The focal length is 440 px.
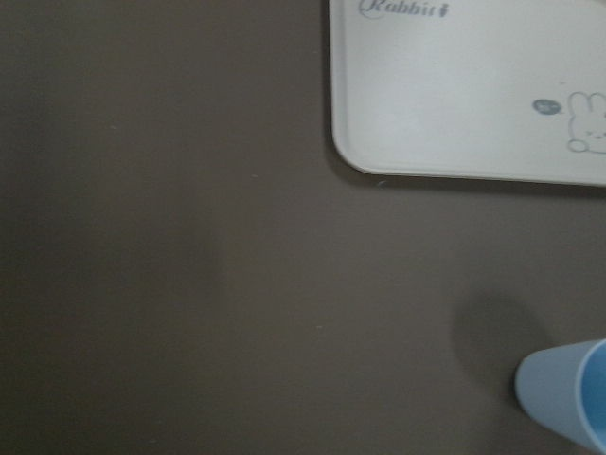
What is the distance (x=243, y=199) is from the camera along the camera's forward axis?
35.5 cm

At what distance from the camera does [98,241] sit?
0.335 m

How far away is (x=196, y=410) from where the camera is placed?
12.37 inches

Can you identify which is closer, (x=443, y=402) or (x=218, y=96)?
(x=443, y=402)

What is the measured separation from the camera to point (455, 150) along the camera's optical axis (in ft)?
1.264

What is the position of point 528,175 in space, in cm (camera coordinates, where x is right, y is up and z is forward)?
(19.5, 4.7, 38.2)

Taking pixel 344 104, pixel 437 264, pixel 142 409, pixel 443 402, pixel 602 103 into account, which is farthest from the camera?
pixel 602 103

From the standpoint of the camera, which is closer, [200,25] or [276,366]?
[276,366]

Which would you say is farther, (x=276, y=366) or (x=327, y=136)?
(x=327, y=136)

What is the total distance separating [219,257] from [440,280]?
0.178 m

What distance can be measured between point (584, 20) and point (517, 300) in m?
0.298

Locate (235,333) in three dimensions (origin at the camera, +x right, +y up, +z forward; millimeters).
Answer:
(-51, -77, 330)

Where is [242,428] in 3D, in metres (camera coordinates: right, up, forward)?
(-0.043, -0.142, 0.314)

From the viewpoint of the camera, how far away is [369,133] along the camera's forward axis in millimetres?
380

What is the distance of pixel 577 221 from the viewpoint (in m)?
0.382

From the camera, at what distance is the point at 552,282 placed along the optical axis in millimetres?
366

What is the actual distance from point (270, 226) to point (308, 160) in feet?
0.214

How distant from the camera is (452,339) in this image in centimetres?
34.5

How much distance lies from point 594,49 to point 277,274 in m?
0.381

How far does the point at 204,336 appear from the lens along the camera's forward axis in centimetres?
32.6

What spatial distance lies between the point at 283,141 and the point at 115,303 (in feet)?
0.602

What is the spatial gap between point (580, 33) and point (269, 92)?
31.7 centimetres

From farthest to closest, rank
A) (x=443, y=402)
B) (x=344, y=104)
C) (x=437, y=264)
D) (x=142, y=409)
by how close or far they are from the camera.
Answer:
(x=344, y=104), (x=437, y=264), (x=443, y=402), (x=142, y=409)
